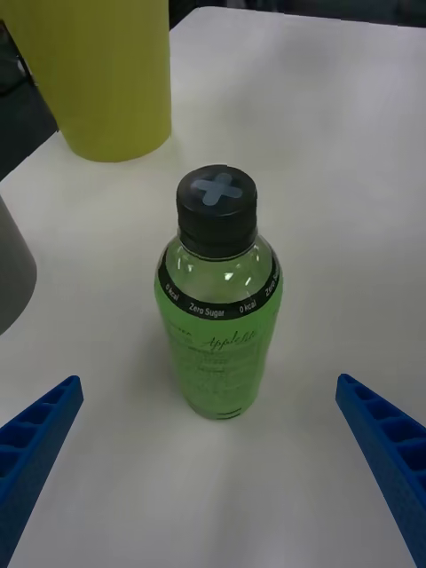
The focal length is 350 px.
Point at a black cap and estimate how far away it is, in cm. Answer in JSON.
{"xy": [212, 211], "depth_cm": 12.0}
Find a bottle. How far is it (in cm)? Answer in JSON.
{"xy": [217, 296], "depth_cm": 14.5}
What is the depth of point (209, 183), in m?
0.128
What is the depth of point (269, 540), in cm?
22.7
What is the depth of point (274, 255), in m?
0.166
